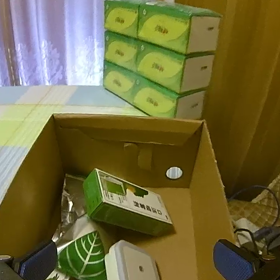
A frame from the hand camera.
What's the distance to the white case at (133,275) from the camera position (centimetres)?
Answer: 24.9 centimetres
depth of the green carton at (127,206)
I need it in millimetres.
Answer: 295 millimetres
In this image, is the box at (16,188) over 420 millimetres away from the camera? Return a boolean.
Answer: False
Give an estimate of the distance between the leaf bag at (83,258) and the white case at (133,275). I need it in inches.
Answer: 2.3 inches
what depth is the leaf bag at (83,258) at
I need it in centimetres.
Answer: 26.2 centimetres
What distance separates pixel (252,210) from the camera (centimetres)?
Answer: 79.8 centimetres
